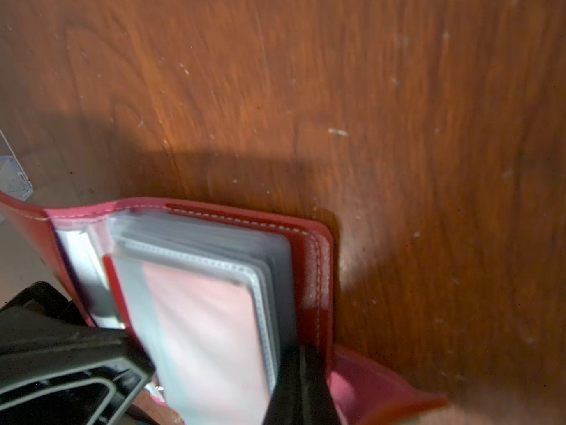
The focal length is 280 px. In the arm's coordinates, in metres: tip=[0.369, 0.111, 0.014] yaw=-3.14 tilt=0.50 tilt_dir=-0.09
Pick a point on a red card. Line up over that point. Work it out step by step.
Red card: at (211, 338)
Going straight down, the gripper lands at: (305, 345)
Offset right in the image ≈ -0.020 m
Offset up in the image ≈ 0.015 m
Image right, in the arm's axes = (cos(yaw), sin(yaw)) = (cos(-3.14), sin(-3.14)) = (-1.000, -0.002)
Image up, in the arm's axes = (-sin(yaw), cos(yaw)) = (0.002, -1.000)
Move = offset right * image right + offset up * image up = -0.020 * (-1.000, -0.002) + 0.015 * (0.002, -1.000) = (0.020, -0.015) m
New position = tip + move = (0.369, 0.111) + (0.020, -0.015) = (0.389, 0.096) m
Distance to move = sqrt(0.020^2 + (-0.015)^2) = 0.025 m
Lined up already (within 0.02 m)? 0.025 >= 0.02, so no
